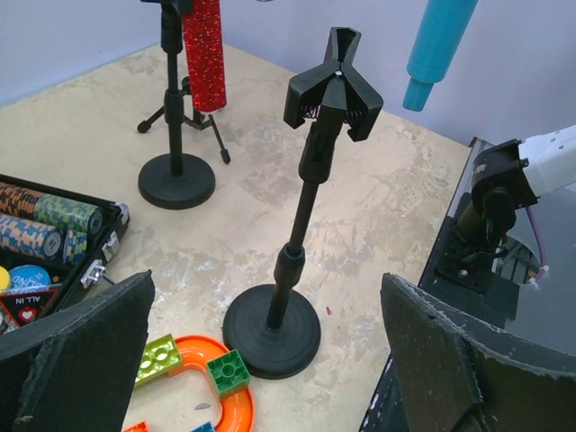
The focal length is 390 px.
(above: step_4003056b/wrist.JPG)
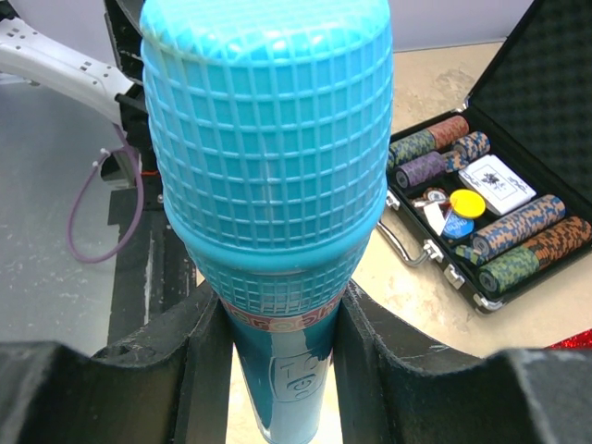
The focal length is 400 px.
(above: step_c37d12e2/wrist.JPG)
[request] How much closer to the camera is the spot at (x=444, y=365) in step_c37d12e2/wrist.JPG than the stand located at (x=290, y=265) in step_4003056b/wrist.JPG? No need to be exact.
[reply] 265 mm
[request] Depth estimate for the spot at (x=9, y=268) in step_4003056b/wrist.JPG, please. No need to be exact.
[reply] 417 mm
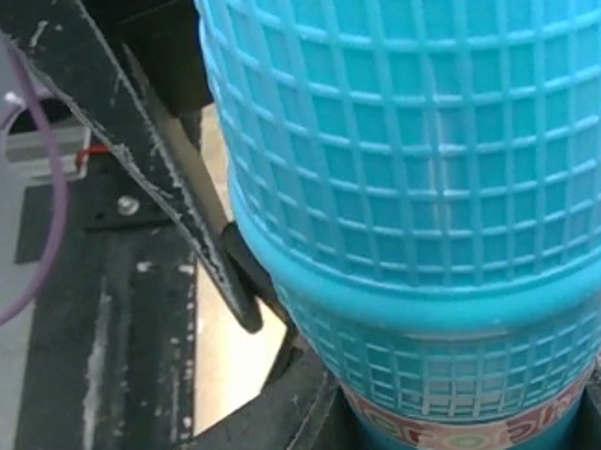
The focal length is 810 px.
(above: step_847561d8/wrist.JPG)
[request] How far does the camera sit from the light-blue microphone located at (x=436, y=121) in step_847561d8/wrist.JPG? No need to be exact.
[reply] 55 mm
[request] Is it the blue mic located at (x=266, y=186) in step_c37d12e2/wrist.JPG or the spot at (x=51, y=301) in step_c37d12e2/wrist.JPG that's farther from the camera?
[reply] the spot at (x=51, y=301) in step_c37d12e2/wrist.JPG
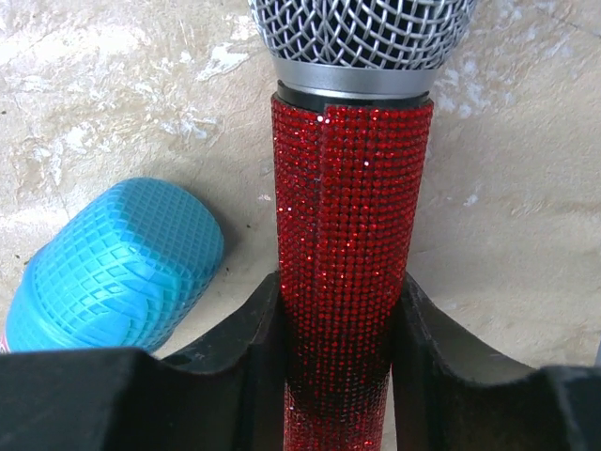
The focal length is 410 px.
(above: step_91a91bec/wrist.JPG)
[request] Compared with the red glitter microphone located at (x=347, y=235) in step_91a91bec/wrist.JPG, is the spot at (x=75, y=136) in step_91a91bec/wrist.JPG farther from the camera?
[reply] yes
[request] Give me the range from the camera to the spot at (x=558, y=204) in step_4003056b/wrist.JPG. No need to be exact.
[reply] 676 mm
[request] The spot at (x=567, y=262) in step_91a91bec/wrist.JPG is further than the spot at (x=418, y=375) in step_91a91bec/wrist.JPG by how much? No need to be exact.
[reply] 61 mm
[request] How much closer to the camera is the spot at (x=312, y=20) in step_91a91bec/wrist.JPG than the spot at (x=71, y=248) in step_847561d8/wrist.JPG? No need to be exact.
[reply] 544 mm
